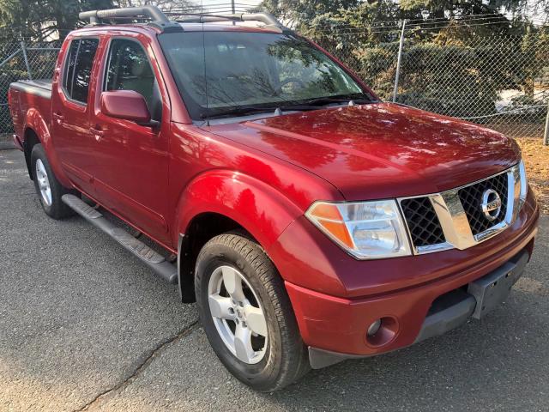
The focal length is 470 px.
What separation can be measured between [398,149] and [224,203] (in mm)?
880

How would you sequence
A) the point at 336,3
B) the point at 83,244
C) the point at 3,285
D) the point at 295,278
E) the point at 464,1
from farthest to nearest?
the point at 336,3 → the point at 464,1 → the point at 83,244 → the point at 3,285 → the point at 295,278

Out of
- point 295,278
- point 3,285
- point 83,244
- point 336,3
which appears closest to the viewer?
point 295,278

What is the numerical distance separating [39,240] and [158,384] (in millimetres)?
2624

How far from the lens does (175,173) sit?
8.82ft

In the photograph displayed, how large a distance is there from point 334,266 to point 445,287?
52 cm

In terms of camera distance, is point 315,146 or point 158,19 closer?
point 315,146

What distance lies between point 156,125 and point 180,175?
386 mm

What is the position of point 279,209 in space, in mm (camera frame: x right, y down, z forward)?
(20, 13, 1999)

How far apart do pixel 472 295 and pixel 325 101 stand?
5.43ft

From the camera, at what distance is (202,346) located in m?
2.85

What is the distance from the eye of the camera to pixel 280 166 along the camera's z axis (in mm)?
2064

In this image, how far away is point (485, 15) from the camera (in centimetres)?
980

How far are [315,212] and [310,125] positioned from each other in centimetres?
87

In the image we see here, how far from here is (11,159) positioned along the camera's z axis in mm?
8094

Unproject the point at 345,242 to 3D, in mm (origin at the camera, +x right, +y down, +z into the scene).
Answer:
(287, 148, 1890)

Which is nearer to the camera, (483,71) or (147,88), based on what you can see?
(147,88)

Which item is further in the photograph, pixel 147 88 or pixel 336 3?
pixel 336 3

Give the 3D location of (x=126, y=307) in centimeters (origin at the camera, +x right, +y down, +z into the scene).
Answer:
(-104, 72, 329)

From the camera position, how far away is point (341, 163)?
2074mm

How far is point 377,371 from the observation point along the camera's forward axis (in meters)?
2.59

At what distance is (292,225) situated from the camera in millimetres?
1942

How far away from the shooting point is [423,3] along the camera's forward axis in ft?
31.4
